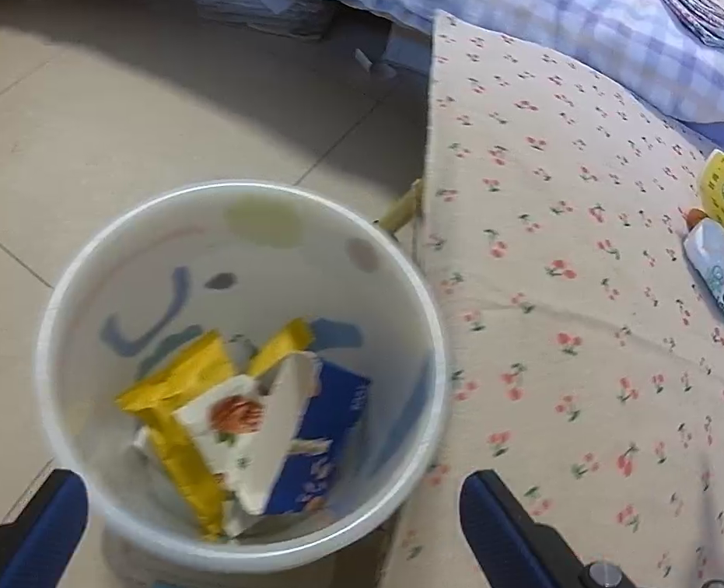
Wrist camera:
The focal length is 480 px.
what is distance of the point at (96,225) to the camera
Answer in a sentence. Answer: From the viewpoint of this photo, the point at (96,225) is 548 millimetres away.
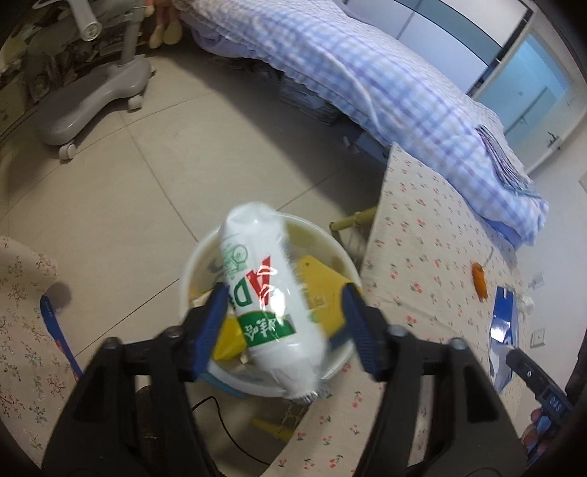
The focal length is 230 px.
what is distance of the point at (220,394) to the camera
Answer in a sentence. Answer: From the viewpoint of this photo, the point at (220,394) is 377 millimetres away.
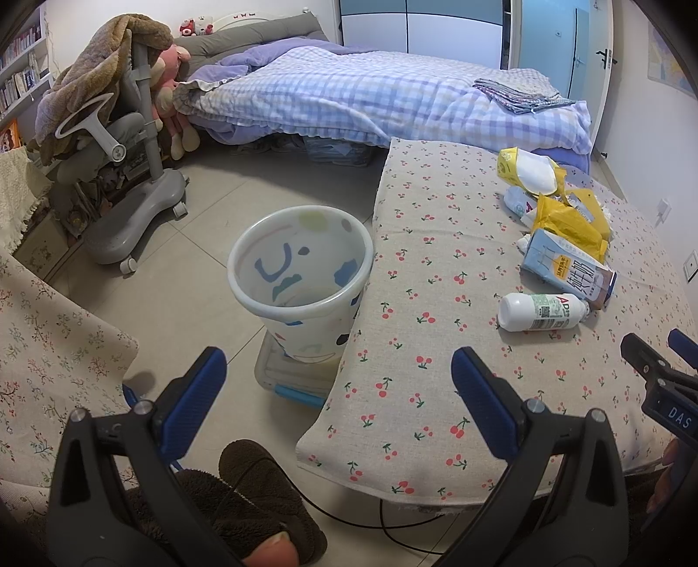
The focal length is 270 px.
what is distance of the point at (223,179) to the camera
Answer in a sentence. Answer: From the viewpoint of this photo, the point at (223,179) is 1105 millimetres away.
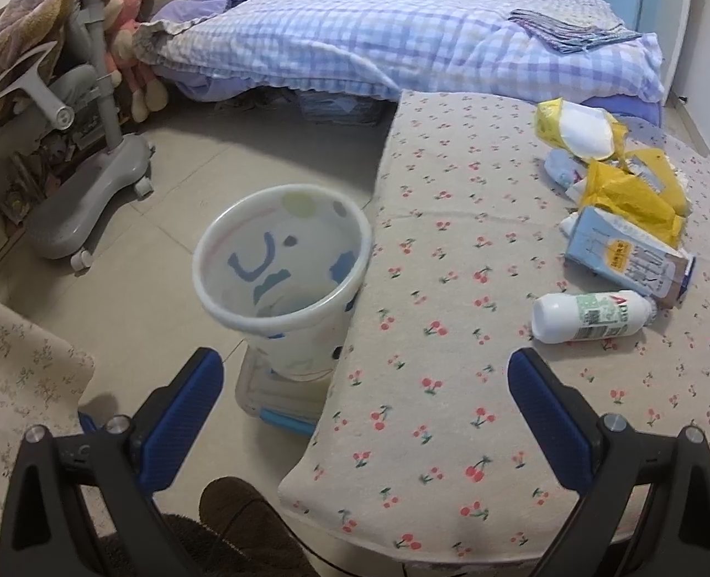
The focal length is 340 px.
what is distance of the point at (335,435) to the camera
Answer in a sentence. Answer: From the viewpoint of this photo, the point at (335,435) is 220 millimetres away.
